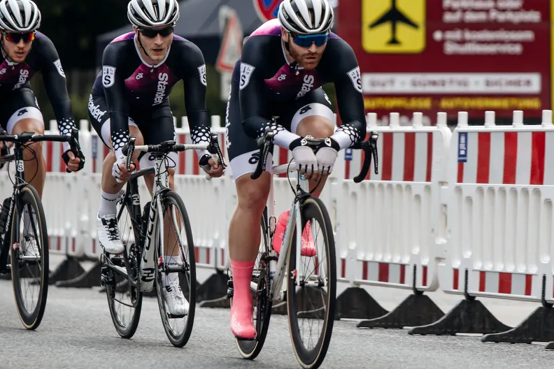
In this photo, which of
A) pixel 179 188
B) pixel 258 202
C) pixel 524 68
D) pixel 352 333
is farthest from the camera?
pixel 524 68

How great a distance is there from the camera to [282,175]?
24547mm

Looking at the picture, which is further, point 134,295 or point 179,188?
point 179,188

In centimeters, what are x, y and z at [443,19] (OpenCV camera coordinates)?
(195, -194, 3682)

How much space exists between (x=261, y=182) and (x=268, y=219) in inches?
36.6

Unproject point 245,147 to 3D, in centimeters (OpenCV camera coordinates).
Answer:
(-16, -19, 1616)

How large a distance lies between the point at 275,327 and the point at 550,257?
2.47 meters

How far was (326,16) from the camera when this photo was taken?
15366 millimetres

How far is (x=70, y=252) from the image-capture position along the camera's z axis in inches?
1190

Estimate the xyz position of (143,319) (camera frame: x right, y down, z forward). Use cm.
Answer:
(-92, 93, 2172)

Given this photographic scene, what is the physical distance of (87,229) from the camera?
29860mm

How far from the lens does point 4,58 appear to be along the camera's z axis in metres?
20.4

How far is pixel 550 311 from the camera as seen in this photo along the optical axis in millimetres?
19062

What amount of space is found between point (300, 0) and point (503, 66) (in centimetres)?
2160

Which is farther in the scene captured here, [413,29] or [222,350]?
[413,29]

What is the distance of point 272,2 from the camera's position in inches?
1460

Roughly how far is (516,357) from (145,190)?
8387mm

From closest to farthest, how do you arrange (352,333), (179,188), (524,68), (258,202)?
(258,202) → (352,333) → (179,188) → (524,68)

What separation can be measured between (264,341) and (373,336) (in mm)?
2124

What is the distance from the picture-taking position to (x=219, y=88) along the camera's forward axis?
69.3 meters

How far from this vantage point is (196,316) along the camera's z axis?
72.7 ft

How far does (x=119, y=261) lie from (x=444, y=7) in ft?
60.1
